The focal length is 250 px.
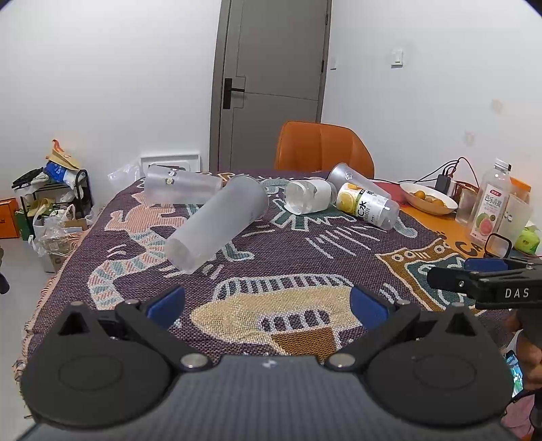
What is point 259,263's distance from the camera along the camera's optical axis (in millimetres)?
350

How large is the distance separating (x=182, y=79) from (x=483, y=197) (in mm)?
1819

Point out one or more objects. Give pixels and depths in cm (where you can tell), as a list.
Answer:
- plain clear cup [349,176]
- pink-labelled bottle [490,204]
- white-labelled cup [307,197]: 46.8 cm
- orange chair [322,149]: 105.6 cm
- lemon-printed cup [366,205]: 47.3 cm
- woven blanket [288,265]: 35.1 cm

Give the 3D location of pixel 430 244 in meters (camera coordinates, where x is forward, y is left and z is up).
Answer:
(0.423, -0.320, -0.034)

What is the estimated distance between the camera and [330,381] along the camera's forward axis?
0.051 meters

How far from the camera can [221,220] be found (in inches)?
13.85

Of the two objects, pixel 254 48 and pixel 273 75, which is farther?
pixel 273 75

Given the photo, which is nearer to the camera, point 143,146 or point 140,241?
point 140,241

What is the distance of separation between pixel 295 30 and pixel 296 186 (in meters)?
1.773

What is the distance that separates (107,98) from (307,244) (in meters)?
1.817

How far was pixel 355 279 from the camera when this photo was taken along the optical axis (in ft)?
1.092

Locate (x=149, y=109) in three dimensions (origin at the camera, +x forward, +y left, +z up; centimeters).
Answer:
(152.0, 84.7, 83.8)

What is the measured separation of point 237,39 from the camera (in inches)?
56.81

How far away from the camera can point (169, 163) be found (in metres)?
1.722

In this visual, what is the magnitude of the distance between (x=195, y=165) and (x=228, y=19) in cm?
115.3

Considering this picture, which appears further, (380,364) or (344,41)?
(344,41)

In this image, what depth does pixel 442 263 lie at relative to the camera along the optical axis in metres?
0.374

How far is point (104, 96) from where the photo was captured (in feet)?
4.416
